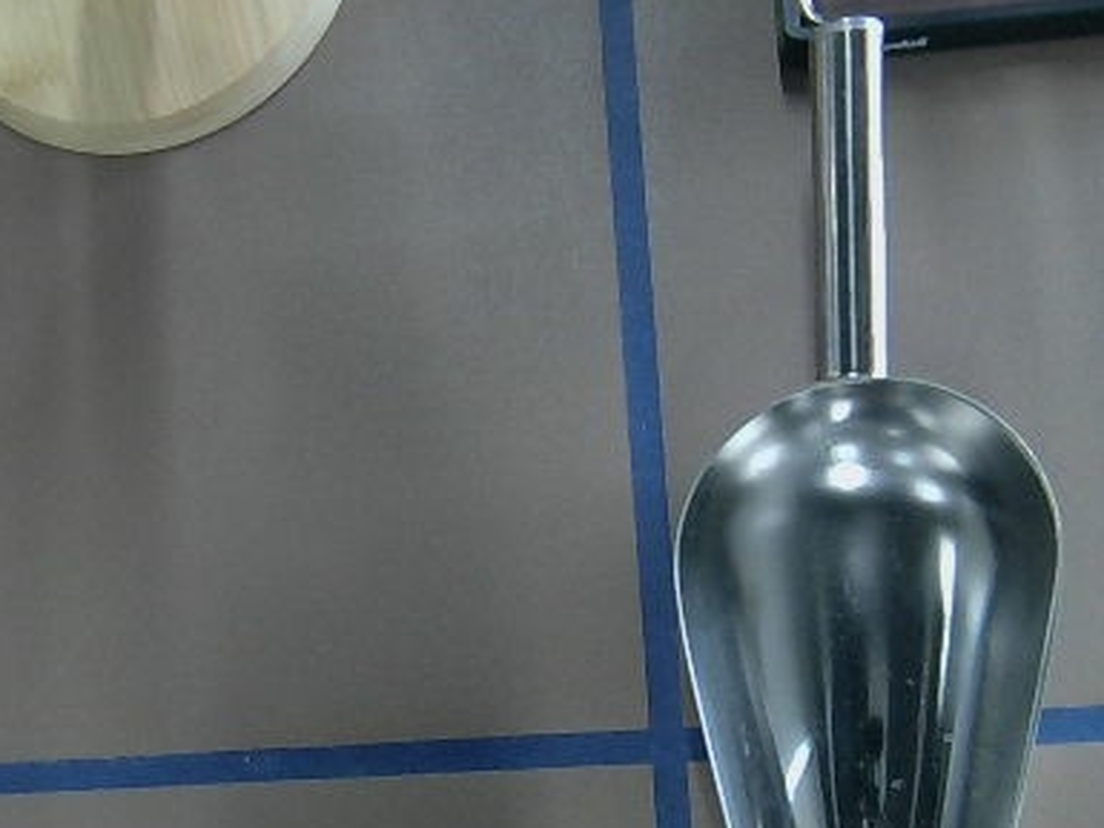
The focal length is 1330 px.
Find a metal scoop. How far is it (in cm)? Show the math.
Pixel: (870, 531)
Edges: (709, 465), (1036, 465)
Span in the image = 1036 - 709 = 327 px
Physical span ~ 8.1 cm
Distance from the camera = focal length * physical span / span in the image = 1330 * 8.1 / 327 = 32.9 cm
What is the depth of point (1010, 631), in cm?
34.5
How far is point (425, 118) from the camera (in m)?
0.422
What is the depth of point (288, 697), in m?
0.408
